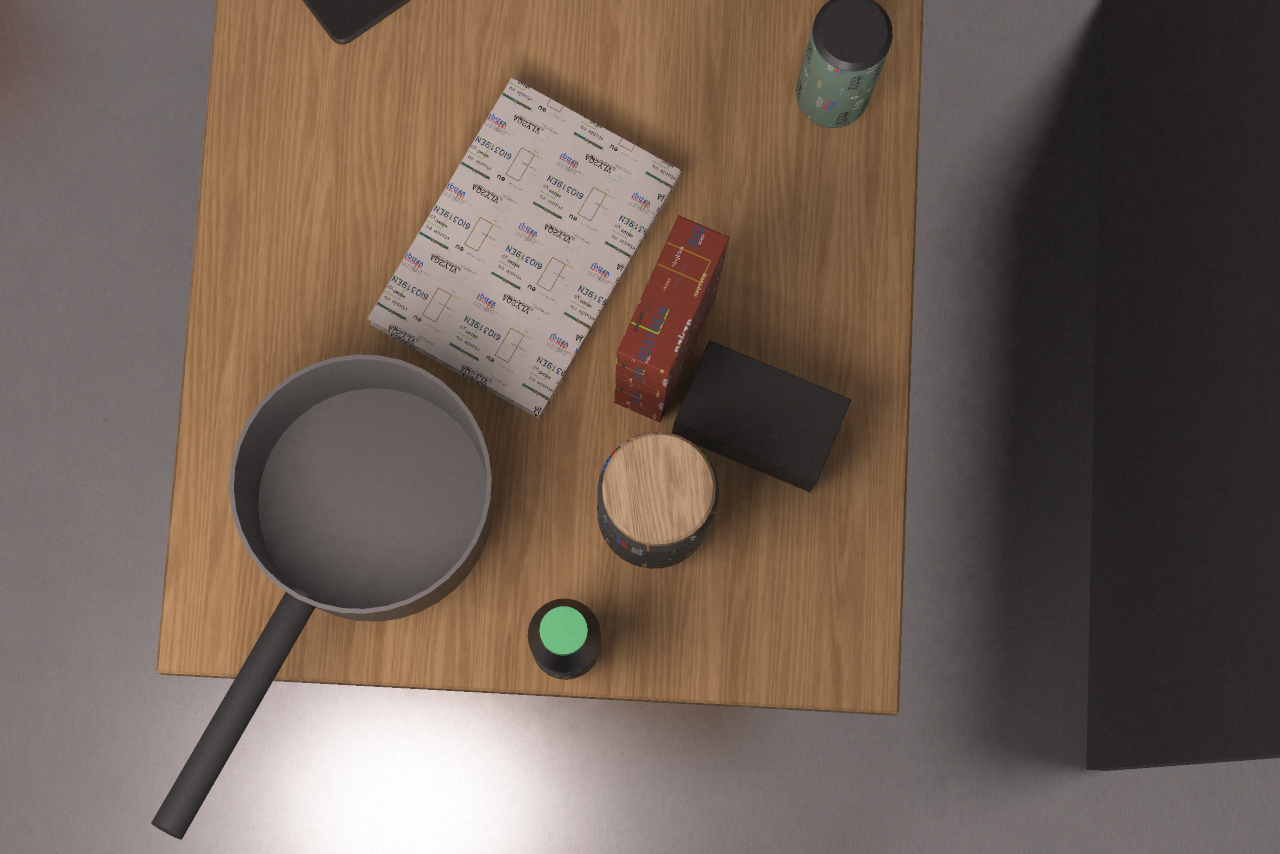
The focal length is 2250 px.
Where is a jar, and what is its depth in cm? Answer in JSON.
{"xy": [656, 499], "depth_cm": 143.4}
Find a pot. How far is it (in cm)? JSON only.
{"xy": [344, 520], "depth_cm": 155.0}
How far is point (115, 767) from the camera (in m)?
2.227
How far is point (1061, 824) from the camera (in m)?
2.237
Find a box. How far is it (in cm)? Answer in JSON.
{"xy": [760, 416], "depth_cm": 152.0}
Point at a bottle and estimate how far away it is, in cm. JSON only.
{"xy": [564, 638], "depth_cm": 141.4}
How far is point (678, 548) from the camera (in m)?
1.449
